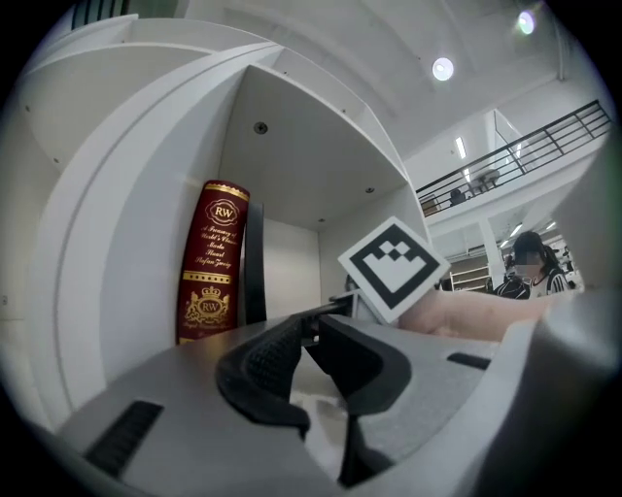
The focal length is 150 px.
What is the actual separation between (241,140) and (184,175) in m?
0.11

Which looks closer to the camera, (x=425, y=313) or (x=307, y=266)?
(x=425, y=313)

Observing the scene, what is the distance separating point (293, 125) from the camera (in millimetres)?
129

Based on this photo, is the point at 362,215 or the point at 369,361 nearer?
the point at 369,361

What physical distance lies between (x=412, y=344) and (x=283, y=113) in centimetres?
20.0

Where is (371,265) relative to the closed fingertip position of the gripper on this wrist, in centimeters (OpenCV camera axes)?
(4.0, -3.9, -0.2)

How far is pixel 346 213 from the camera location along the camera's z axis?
303 mm

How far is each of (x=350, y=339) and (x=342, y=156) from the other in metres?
0.20

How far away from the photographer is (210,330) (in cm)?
8.4

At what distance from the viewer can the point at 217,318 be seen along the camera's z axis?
0.09m

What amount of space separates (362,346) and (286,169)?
0.21 meters

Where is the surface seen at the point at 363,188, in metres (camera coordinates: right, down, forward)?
(0.090, -0.097, 0.228)

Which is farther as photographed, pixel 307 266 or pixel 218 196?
pixel 307 266

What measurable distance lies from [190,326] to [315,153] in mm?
212

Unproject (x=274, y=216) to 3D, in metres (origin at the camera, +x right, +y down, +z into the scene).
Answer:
(-0.076, -0.064, 0.306)

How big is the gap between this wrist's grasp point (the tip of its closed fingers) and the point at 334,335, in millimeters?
28

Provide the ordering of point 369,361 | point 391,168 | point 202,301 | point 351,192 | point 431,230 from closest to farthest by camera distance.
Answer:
point 369,361
point 202,301
point 391,168
point 351,192
point 431,230

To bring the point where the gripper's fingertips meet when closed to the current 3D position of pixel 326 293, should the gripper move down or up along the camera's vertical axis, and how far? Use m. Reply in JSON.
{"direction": "down", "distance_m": 0.056}

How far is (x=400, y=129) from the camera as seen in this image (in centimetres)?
272.8

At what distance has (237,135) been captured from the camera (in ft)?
0.43

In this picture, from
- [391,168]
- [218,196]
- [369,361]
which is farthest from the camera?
[391,168]

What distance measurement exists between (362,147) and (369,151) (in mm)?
12

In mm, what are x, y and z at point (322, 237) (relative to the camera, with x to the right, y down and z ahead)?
(31, -25, 378)

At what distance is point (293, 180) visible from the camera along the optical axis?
0.679 ft

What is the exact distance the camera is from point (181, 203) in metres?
0.07

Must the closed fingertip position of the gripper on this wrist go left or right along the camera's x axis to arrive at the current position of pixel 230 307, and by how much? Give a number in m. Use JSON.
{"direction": "left", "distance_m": 0.068}

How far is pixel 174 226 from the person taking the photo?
6.8cm
